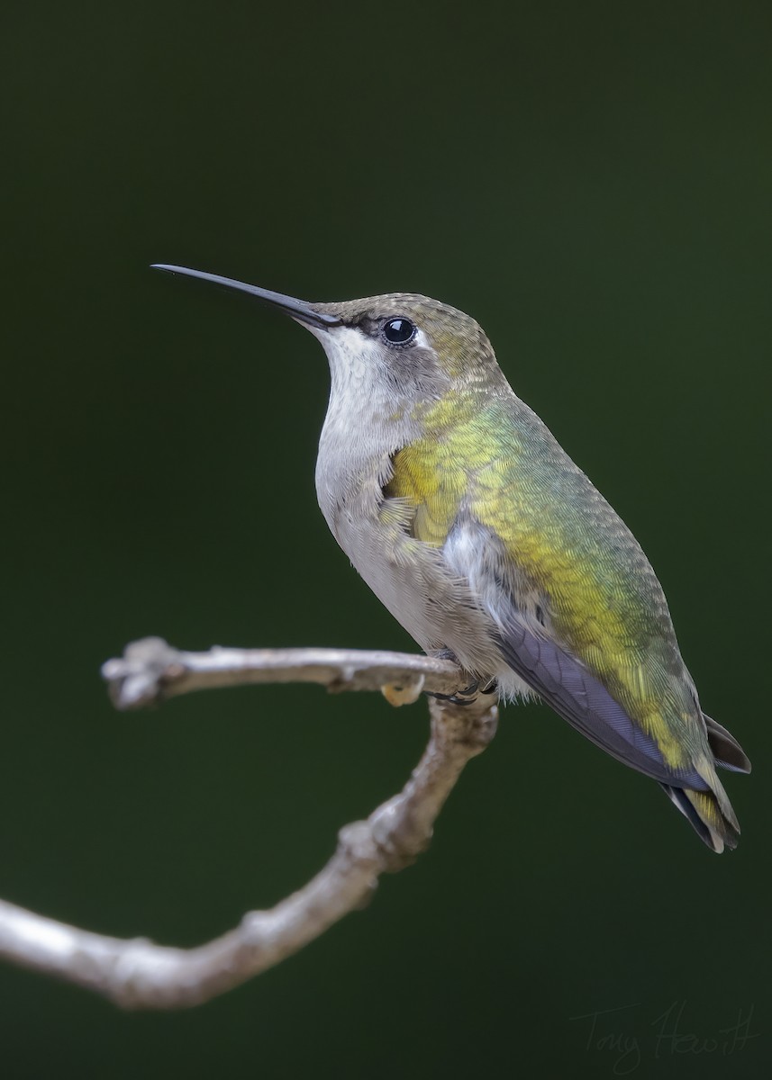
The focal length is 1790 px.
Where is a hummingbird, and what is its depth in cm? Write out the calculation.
Pixel: (502, 540)
Edges: (165, 264), (735, 842)
Span in pixels = √((735 - 165)² + (842 - 264)²) = 812 px
Actual span ≈ 8.0 cm
Distance from the camera = focal length × actual span / span in pixels = 1790 × 8.0 / 812 = 17.6 cm
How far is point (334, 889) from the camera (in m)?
0.145
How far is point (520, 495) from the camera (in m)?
0.175
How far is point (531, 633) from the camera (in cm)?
17.2
